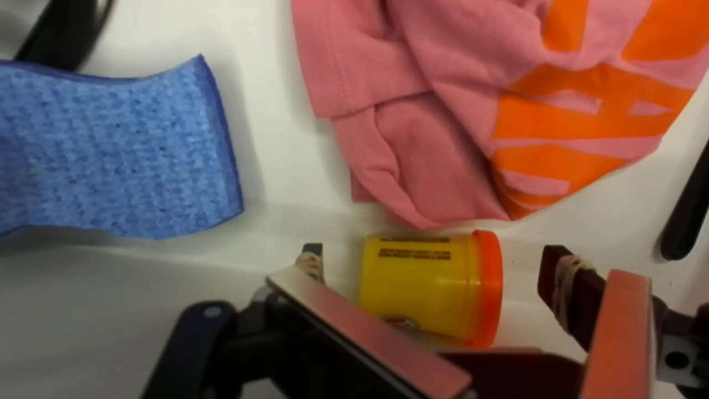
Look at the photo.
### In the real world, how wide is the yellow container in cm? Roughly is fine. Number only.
6

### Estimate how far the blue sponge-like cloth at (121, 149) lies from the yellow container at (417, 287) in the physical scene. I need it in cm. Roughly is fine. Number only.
13

